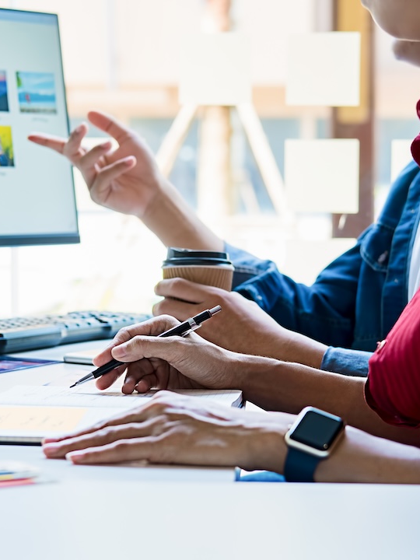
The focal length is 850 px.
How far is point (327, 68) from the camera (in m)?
2.482
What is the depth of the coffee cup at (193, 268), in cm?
131.7
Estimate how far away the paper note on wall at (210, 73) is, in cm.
250.0
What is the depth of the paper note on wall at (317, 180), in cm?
251.8
